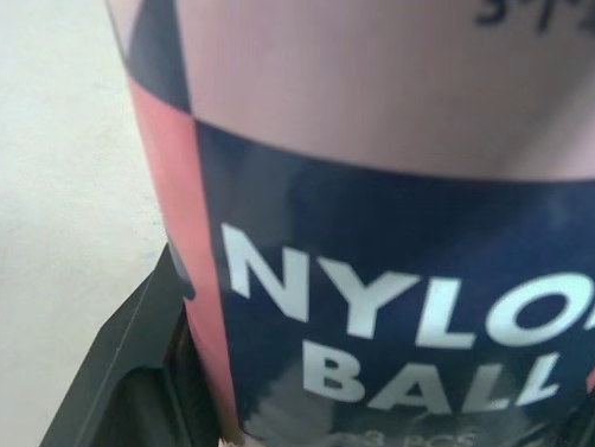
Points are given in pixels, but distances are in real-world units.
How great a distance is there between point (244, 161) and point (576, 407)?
0.054 meters

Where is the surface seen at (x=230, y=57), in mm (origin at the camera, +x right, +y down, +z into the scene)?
(-6, -15, 42)

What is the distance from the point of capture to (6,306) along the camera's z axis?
0.127 meters

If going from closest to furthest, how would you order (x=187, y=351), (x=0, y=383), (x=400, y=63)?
(x=400, y=63) → (x=187, y=351) → (x=0, y=383)

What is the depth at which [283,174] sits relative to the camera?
46 millimetres

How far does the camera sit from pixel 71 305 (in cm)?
12.8

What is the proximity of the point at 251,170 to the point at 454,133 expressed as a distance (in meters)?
0.020

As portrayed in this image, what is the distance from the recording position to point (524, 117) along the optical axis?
3.9 centimetres

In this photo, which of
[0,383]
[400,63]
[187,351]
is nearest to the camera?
[400,63]

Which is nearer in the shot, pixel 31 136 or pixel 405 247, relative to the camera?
pixel 405 247

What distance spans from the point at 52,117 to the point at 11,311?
5.6 centimetres

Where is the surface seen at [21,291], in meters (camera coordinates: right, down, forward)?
(-0.074, 0.018, 0.129)

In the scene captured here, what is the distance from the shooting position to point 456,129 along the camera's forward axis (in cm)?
4.0

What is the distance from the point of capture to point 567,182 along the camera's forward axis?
4.2 centimetres

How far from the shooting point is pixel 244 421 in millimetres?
62

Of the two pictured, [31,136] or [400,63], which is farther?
[31,136]

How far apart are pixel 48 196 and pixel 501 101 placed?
0.429 feet

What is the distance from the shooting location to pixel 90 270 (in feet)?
0.428

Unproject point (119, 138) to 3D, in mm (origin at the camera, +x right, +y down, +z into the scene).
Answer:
(-53, -26, 140)

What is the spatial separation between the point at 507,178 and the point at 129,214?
0.115 meters

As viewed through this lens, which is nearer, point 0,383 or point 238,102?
point 238,102

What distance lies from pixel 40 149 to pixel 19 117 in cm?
1.2

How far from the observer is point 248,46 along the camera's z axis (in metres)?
0.041
